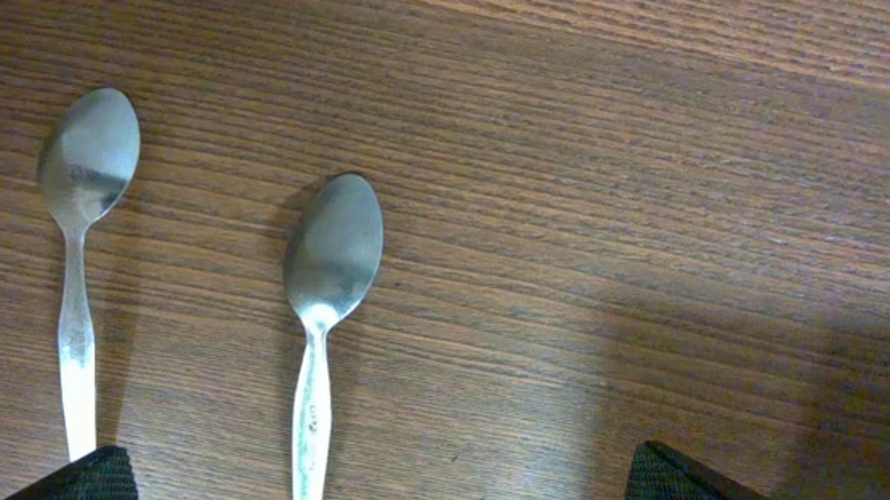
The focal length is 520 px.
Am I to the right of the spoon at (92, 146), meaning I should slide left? Yes
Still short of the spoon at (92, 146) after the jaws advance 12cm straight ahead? No
